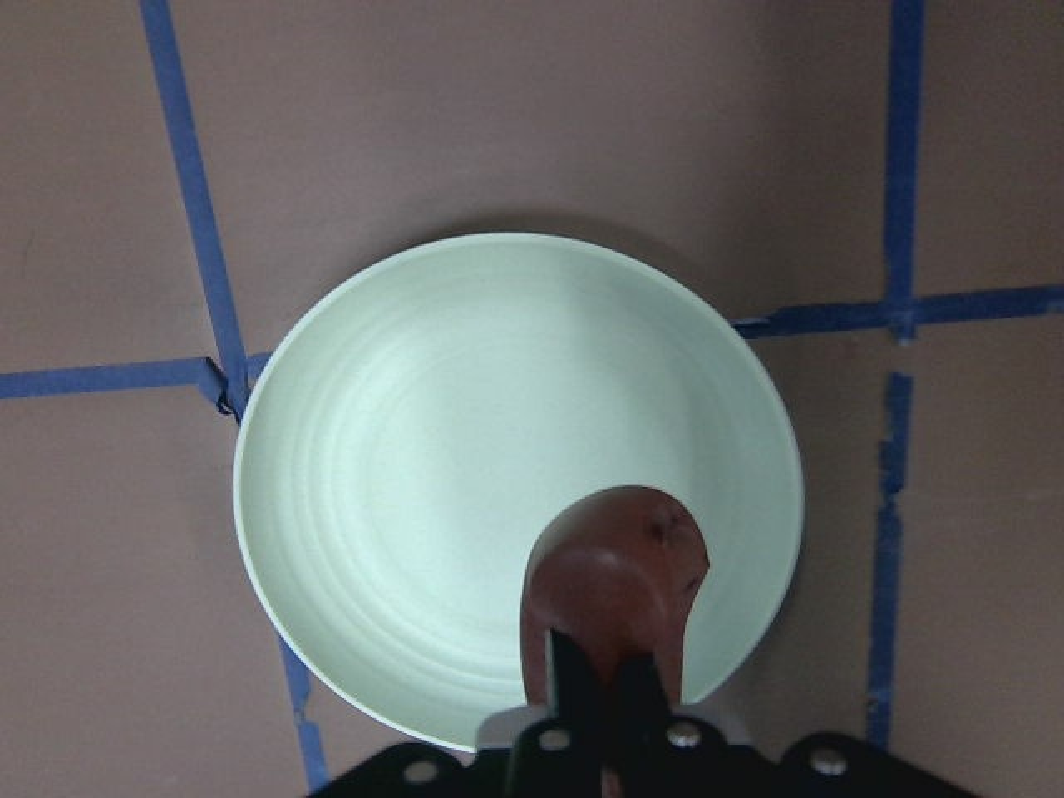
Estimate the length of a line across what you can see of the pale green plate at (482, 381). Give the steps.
Real span ~ 20.2 cm
Edge pixels: (239, 539), (789, 423)
Apparent span = sqrt((789 - 239)**2 + (539 - 423)**2) = 562 px
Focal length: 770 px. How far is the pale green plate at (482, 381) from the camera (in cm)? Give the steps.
Distance from the camera = focal length * real span / apparent span = 770 * 20.2 / 562 = 27.7 cm
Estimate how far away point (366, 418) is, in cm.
29.5
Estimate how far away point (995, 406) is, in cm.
27.8
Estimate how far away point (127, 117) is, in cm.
27.6
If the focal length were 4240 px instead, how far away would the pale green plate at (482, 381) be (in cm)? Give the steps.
Distance from the camera = focal length * real span / apparent span = 4240 * 20.2 / 562 = 152.4 cm
